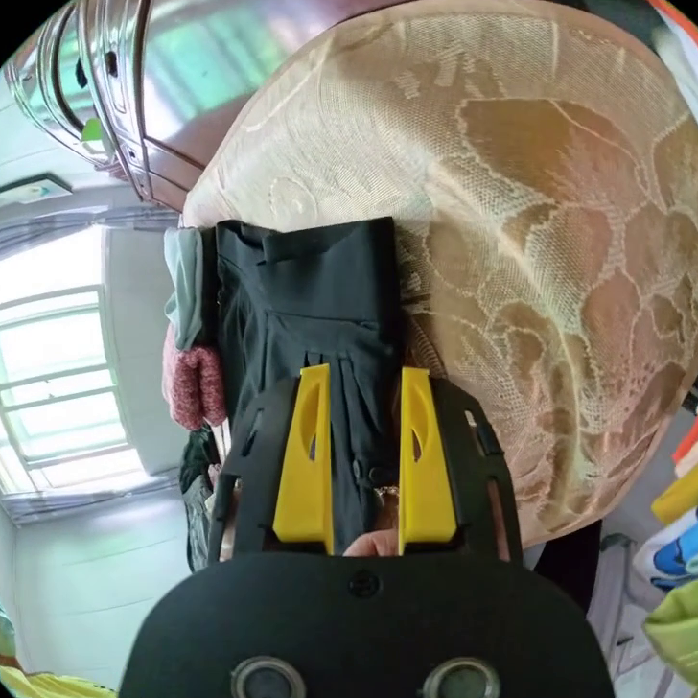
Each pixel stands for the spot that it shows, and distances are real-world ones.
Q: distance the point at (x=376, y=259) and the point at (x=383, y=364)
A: 104 mm
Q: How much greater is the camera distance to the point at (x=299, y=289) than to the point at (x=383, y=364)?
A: 127 mm
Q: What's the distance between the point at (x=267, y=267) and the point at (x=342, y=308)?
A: 205 mm
